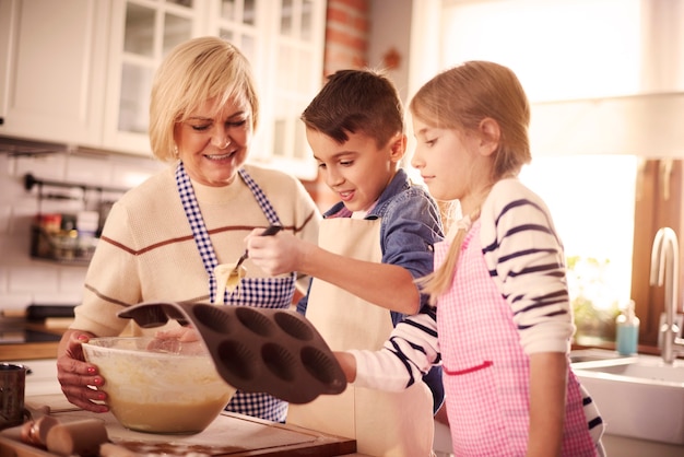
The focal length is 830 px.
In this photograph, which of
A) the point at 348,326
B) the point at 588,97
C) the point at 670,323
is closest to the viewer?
the point at 348,326

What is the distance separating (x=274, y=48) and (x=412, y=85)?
29.6 inches

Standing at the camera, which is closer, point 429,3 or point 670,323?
point 670,323

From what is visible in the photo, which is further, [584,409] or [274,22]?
[274,22]

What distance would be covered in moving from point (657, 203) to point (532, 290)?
250 centimetres

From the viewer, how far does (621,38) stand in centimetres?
337

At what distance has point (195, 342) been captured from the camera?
1443 mm

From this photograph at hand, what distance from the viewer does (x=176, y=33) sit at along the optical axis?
10.5 ft

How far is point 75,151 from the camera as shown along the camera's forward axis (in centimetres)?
322

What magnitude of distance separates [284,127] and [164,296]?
1965 mm

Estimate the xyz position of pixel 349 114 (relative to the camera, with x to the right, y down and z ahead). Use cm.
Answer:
(1, -20, 149)

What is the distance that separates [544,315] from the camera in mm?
1067

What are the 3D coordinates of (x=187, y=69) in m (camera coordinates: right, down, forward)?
(-0.32, -0.33, 1.71)

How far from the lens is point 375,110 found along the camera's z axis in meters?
1.52

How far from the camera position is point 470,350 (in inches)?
47.4

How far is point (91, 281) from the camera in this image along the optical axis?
1.69 metres

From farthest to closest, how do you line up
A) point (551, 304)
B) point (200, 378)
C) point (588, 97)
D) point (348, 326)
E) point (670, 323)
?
point (588, 97) → point (670, 323) → point (348, 326) → point (200, 378) → point (551, 304)

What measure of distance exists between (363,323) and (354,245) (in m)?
0.15

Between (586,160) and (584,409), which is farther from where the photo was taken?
(586,160)

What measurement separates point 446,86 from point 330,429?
0.64m

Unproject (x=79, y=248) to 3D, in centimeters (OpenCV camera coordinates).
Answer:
(-100, 8, 315)

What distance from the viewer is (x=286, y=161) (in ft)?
11.7

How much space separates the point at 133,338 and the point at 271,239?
0.39m
